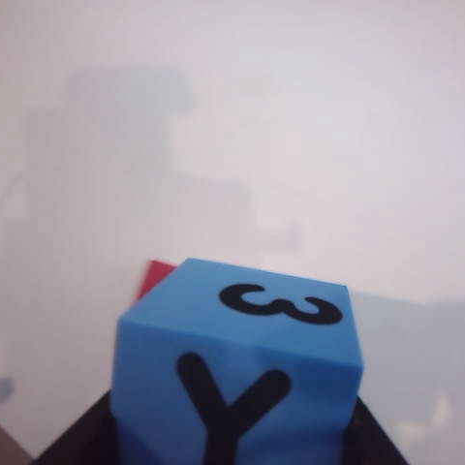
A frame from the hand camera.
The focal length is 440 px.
Say how far the tool tip is from the blue block at (x=236, y=368). No need to be exact. Approximately 1 centimeter.
